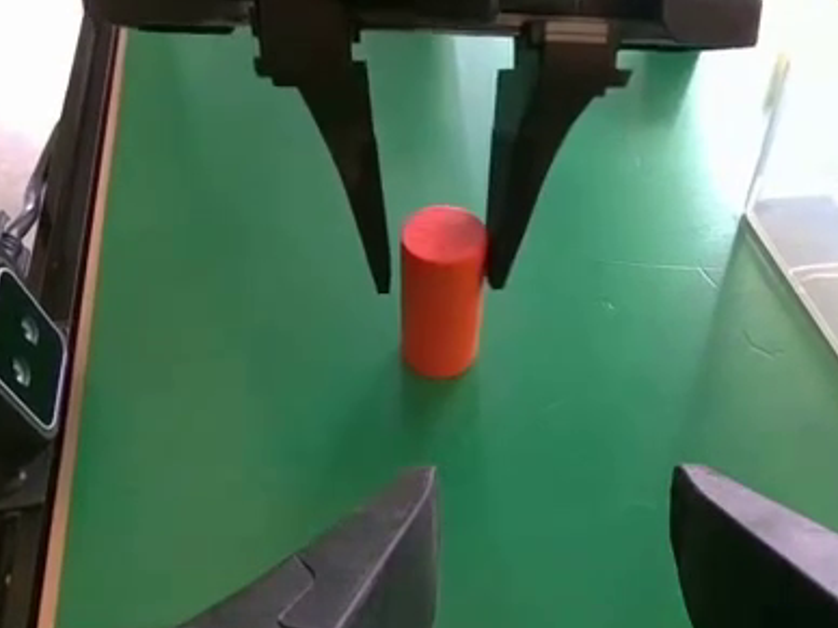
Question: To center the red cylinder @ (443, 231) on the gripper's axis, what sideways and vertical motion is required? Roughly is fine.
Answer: 29 mm left, then 18 mm up

